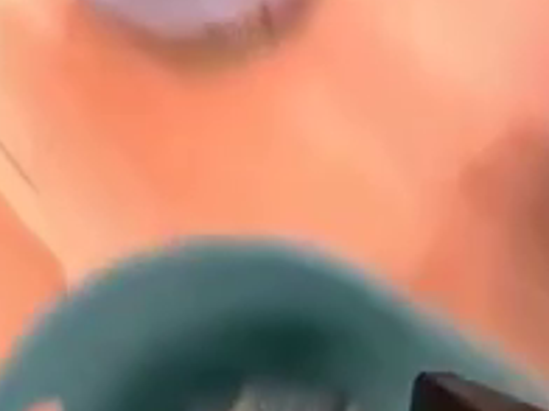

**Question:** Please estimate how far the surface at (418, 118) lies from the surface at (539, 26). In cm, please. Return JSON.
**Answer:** {"estimate_cm": 4.1}

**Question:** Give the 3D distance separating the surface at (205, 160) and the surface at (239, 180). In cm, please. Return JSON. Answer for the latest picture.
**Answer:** {"estimate_cm": 1.3}

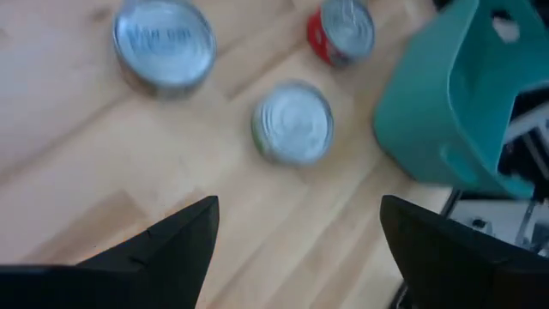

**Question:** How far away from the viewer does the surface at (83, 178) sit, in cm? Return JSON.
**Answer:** {"estimate_cm": 22.1}

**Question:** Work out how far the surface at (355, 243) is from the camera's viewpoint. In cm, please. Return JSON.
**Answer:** {"estimate_cm": 33.4}

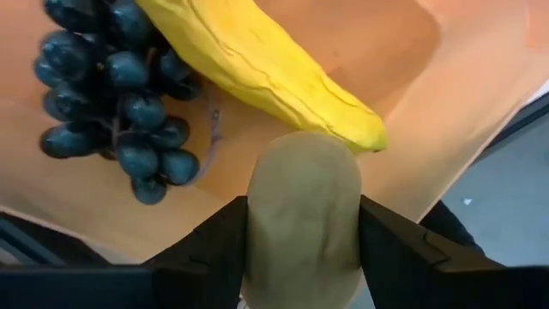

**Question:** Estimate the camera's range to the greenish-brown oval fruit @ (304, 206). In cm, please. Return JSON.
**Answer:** {"estimate_cm": 8.7}

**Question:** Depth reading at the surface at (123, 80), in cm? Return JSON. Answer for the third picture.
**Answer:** {"estimate_cm": 11.6}

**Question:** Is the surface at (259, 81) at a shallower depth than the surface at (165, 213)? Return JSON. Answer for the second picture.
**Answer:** {"estimate": false}

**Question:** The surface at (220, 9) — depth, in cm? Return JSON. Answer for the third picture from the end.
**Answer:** {"estimate_cm": 27.3}

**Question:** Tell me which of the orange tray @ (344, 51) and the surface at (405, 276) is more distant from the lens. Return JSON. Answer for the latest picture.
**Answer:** {"estimate": "orange tray @ (344, 51)"}

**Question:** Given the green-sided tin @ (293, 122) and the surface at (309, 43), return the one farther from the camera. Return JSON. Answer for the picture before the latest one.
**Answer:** {"estimate": "surface at (309, 43)"}

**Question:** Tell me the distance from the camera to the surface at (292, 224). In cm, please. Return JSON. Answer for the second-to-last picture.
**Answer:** {"estimate_cm": 30.0}

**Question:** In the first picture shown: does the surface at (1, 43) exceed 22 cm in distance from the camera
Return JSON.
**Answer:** {"estimate": true}

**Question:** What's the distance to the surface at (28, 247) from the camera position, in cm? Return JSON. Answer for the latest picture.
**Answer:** {"estimate_cm": 17.3}

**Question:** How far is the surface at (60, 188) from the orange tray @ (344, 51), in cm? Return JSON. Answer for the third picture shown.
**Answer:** {"estimate_cm": 19.8}

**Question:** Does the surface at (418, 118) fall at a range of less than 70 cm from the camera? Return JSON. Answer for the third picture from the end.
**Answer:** {"estimate": true}

